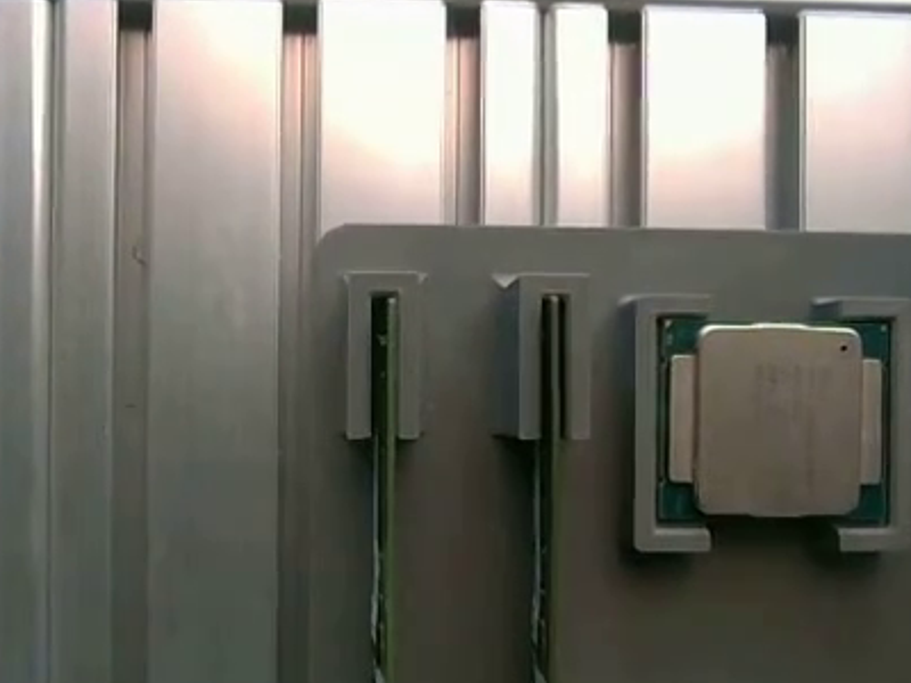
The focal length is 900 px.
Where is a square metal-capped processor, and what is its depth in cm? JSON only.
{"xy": [780, 388], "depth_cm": 19.9}
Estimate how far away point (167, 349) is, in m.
0.217
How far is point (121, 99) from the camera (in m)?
0.220
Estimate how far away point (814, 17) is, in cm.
22.3
